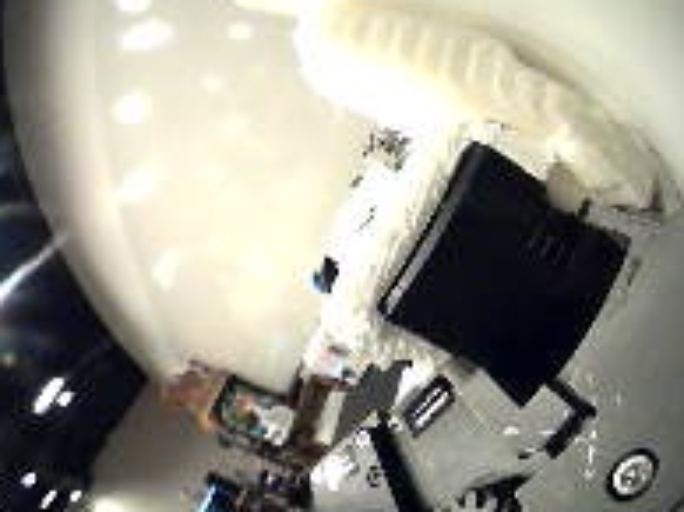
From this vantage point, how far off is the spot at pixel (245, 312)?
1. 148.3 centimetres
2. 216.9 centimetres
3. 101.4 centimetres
1

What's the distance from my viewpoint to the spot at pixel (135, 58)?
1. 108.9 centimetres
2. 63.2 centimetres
2

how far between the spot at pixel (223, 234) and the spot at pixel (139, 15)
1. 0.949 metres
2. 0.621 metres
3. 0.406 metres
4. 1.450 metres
1

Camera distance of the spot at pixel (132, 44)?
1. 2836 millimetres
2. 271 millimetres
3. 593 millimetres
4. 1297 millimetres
3

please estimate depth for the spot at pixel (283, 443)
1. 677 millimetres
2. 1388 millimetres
2

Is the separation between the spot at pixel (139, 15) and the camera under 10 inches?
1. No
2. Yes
1

